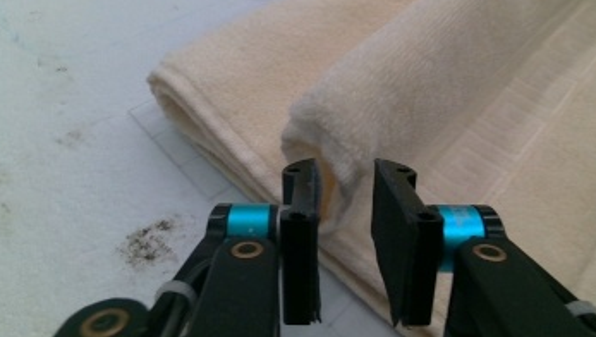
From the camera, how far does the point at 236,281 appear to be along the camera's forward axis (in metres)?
0.062

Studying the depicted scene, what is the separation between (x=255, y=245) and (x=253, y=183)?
7.8 cm

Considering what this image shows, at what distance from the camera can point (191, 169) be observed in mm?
170

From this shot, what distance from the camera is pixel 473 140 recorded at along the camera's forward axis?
7.48 inches

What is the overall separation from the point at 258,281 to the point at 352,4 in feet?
0.649

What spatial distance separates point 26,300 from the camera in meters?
0.132

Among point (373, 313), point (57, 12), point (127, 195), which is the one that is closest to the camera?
point (373, 313)

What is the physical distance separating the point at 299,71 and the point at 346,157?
7.3cm

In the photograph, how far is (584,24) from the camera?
26.2 cm

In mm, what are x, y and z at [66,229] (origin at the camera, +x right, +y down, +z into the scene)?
(-92, 24, 150)

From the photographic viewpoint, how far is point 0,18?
236mm

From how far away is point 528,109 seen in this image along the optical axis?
20.7 cm

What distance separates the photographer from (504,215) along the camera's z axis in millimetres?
163

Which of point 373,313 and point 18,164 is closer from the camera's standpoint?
point 373,313

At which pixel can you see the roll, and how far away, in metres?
(332, 148), 0.129 metres

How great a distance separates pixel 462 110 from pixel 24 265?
20.5cm

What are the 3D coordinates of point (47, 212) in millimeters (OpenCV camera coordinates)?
(-102, 18, 154)

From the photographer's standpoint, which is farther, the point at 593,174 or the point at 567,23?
the point at 567,23
